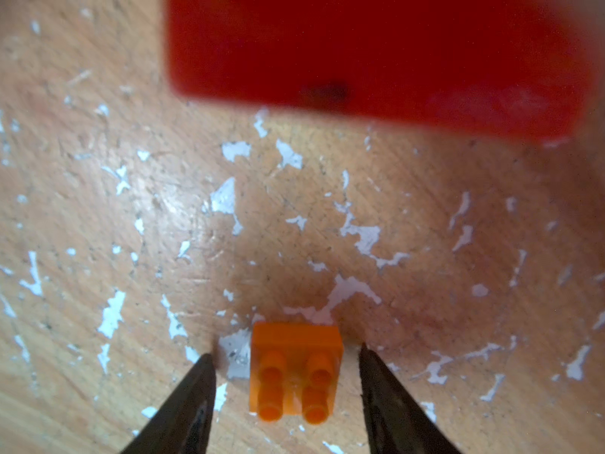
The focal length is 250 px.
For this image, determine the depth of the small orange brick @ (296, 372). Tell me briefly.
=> Depth: 9.0 centimeters.
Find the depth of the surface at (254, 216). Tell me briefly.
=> Around 8.2 centimeters.
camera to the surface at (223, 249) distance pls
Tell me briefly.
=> It's about 8.5 centimeters away.
